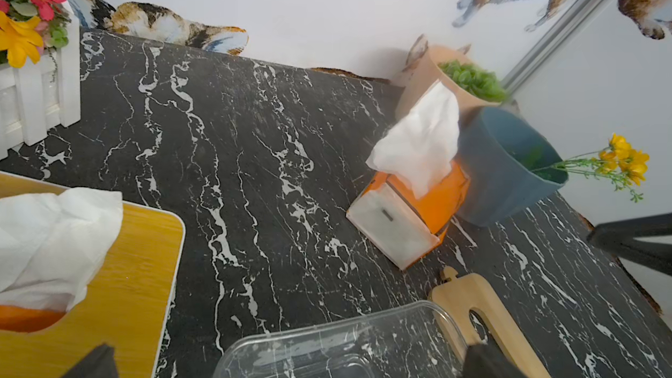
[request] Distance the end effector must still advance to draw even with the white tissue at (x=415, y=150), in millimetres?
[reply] Roughly 329 millimetres.
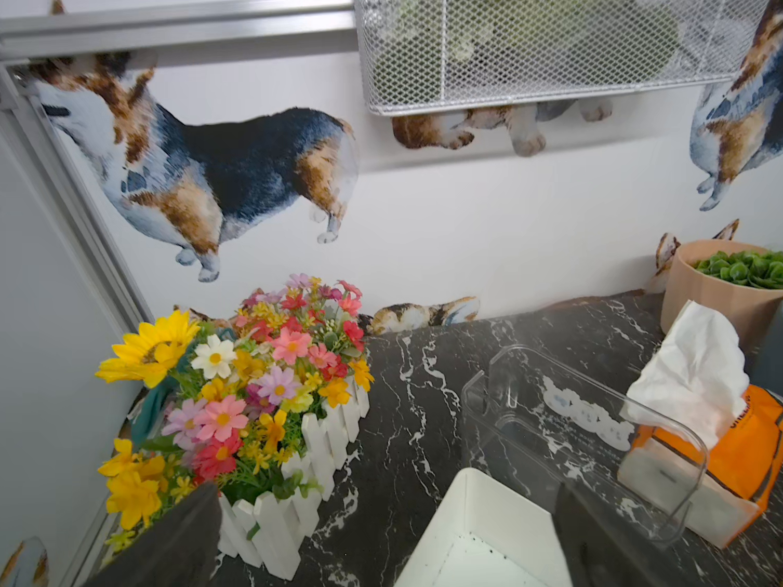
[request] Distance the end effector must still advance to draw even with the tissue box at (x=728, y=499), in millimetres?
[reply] Roughly 135 millimetres.
